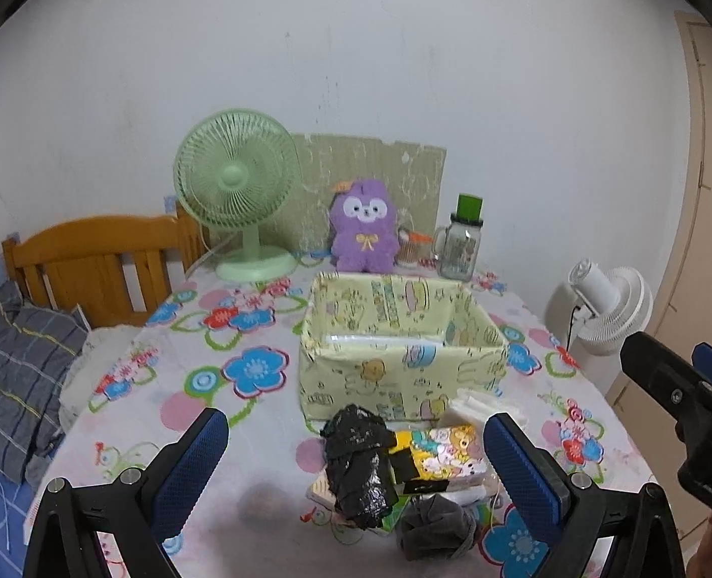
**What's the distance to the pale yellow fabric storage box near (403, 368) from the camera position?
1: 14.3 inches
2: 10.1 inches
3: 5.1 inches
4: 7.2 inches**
2

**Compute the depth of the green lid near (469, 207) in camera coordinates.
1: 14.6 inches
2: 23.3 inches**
2

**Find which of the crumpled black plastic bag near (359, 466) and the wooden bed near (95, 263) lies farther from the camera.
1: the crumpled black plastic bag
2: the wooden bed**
2

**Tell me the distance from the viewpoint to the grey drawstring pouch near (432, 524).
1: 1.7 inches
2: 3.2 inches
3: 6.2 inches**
3

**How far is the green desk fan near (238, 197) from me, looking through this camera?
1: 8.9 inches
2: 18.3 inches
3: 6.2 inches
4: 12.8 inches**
2

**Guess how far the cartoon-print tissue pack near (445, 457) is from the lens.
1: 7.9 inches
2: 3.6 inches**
1

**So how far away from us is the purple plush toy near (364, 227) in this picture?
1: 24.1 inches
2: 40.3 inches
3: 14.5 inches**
1

